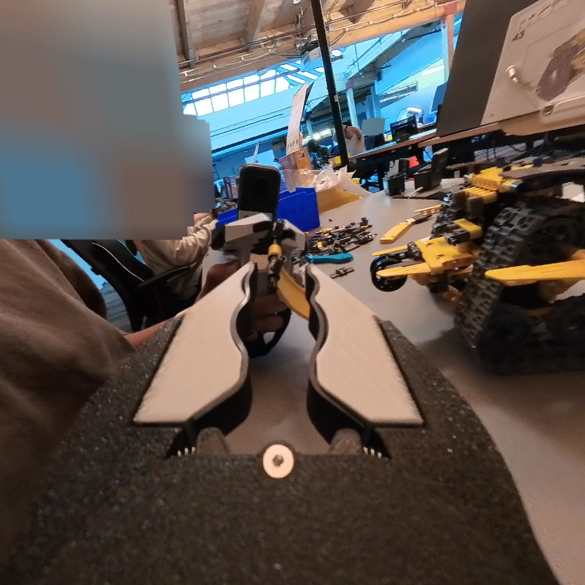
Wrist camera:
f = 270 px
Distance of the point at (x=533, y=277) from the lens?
around 136 mm
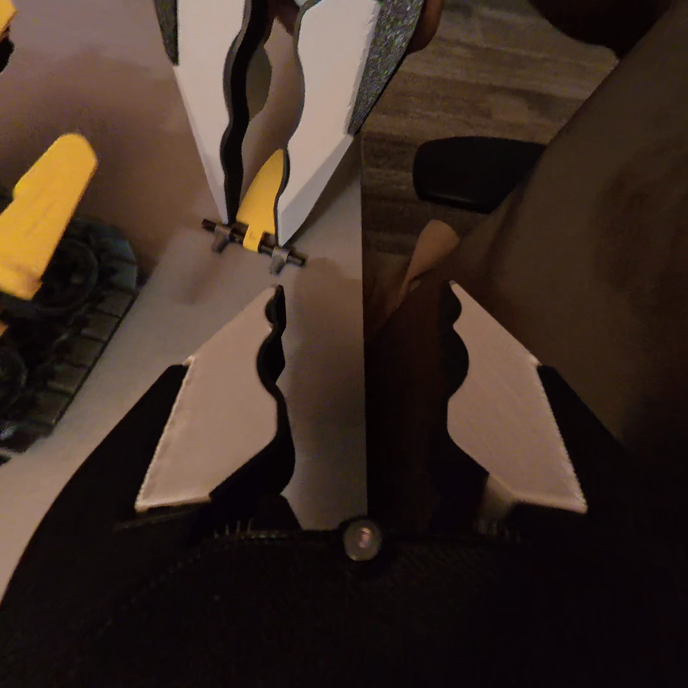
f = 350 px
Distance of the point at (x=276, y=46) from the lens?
around 228 mm
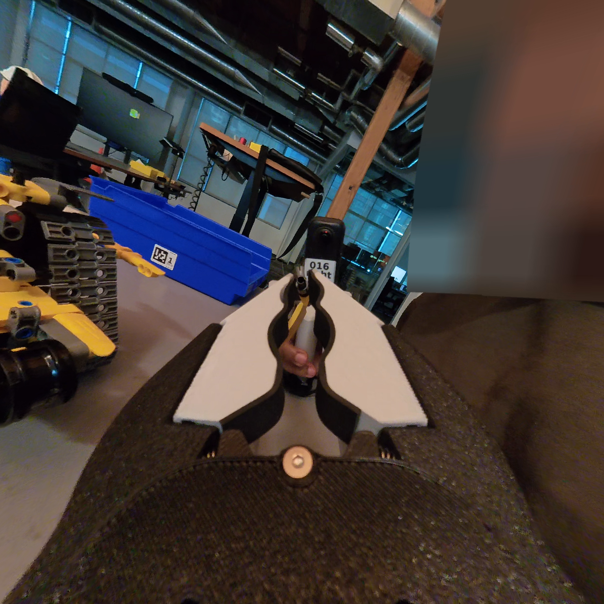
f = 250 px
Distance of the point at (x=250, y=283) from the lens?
around 453 mm
